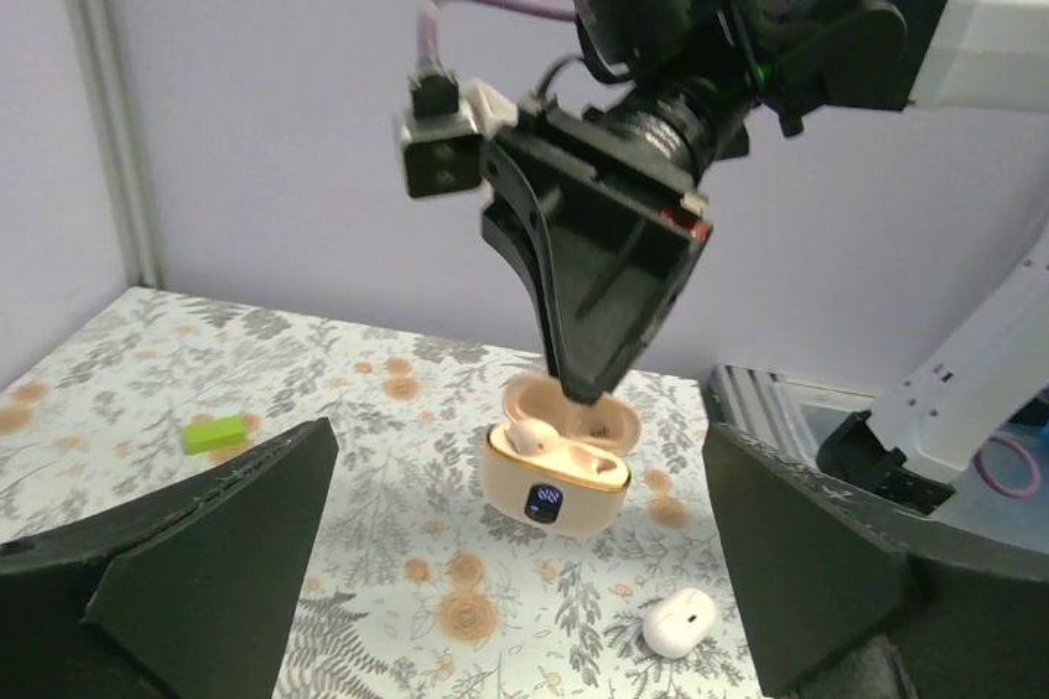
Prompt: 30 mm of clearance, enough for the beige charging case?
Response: nope

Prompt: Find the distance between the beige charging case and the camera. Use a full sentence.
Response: Looking through the camera, the beige charging case is about 219 mm away.

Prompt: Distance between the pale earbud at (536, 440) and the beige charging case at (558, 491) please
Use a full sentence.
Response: The straight-line distance between the pale earbud at (536, 440) and the beige charging case at (558, 491) is 20 mm.

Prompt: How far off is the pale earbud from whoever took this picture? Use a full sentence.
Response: The distance from the camera to the pale earbud is 218 mm.

